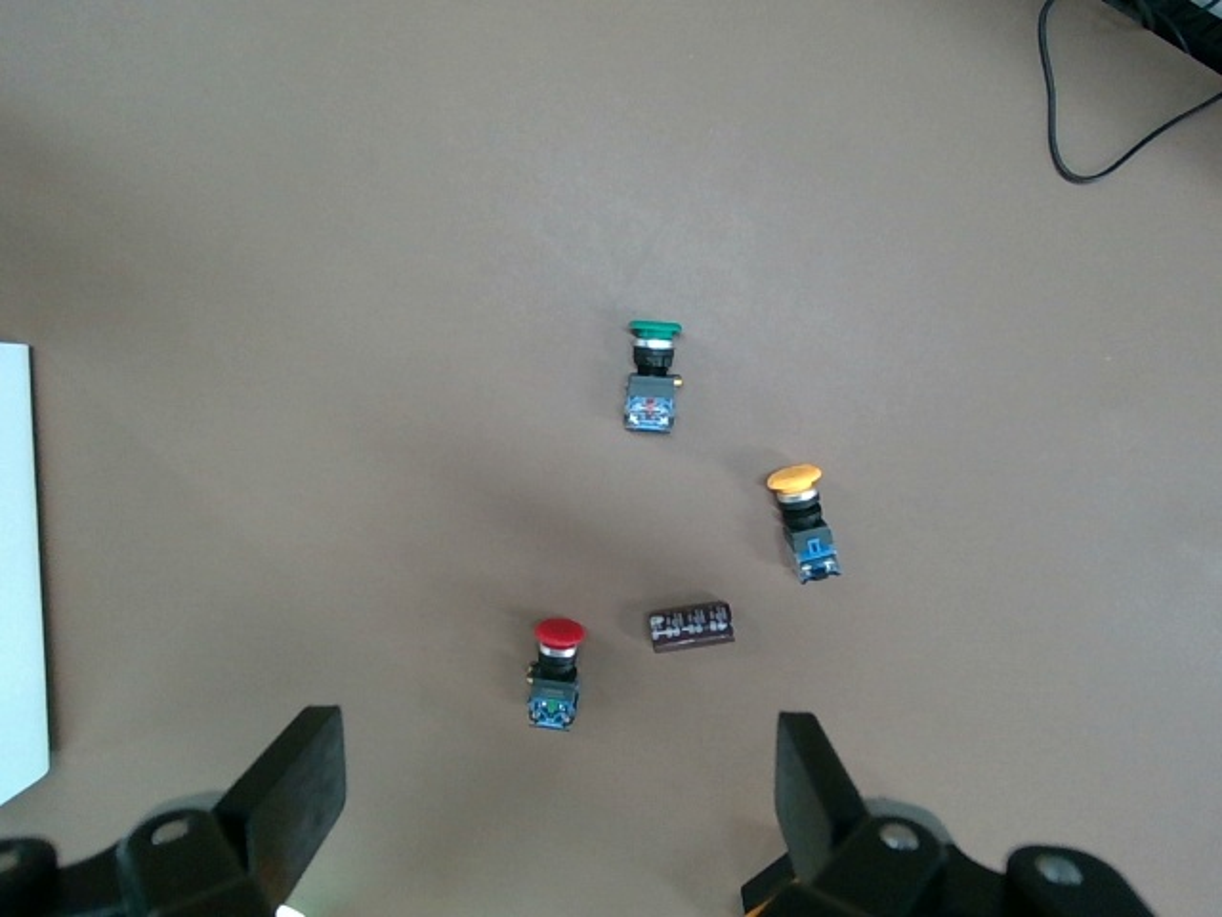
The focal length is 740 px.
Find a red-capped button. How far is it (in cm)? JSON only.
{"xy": [558, 631], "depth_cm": 55.5}
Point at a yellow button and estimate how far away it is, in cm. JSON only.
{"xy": [795, 478], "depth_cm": 52.0}
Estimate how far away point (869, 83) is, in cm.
51.6
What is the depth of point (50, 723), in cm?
60.7
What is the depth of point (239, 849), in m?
0.112
